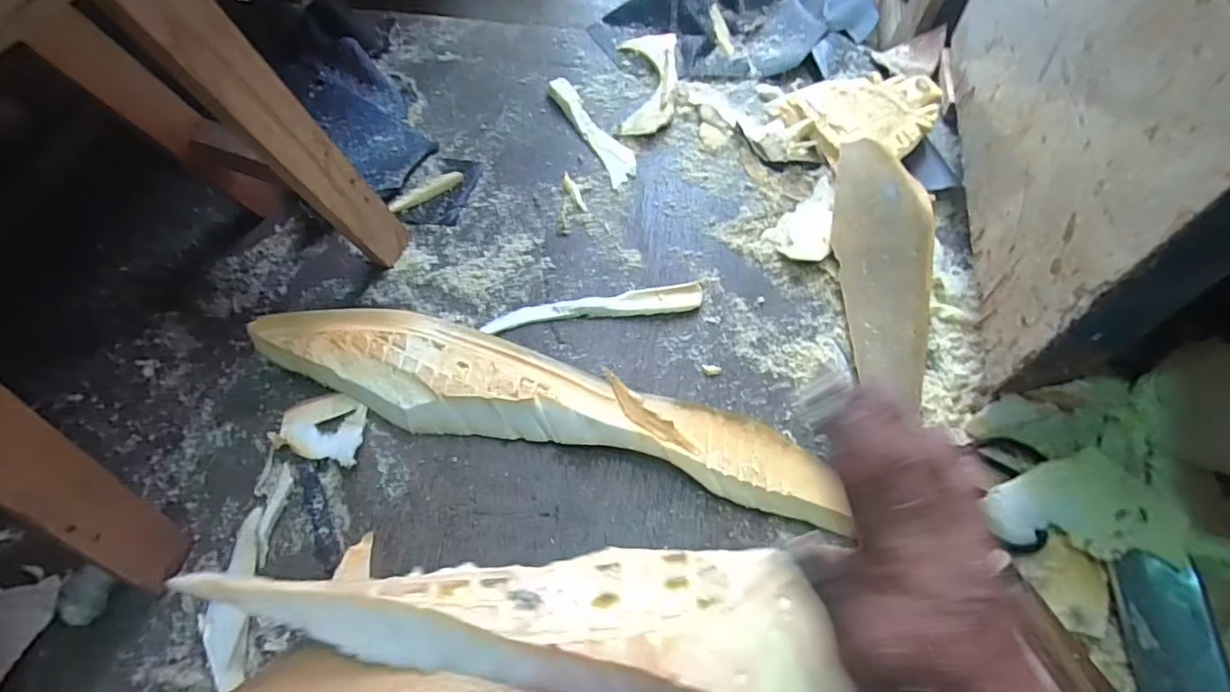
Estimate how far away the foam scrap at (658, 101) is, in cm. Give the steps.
Edges: (649, 35), (646, 135)
Actual span ≈ 15.2 cm
Apparent span = √((649 − 646)² + (135 − 35)²) = 100 px
Focal length ≈ 570 px
Depth = focal length × actual span / apparent span = 570 × 15.2 / 100 = 86.6 cm
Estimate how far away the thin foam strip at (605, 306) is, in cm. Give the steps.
Edges: (481, 327), (703, 295)
Actual span ≈ 27.1 cm
Apparent span = √((703 − 481)² + (327 − 295)²) = 224 px
Depth = focal length × actual span / apparent span = 570 × 27.1 / 224 = 69.0 cm
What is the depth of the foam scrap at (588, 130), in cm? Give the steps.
Edges: (558, 77), (629, 179)
Actual span ≈ 18.1 cm
Apparent span = √((629 − 558)² + (179 − 77)²) = 124 px
Depth = focal length × actual span / apparent span = 570 × 18.1 / 124 = 83.2 cm
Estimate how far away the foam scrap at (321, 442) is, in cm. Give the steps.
Edges: (270, 435), (363, 435)
Actual span ≈ 10.0 cm
Apparent span = 363 − 270 = 93 px
Depth = focal length × actual span / apparent span = 570 × 10.0 / 93 = 61.3 cm
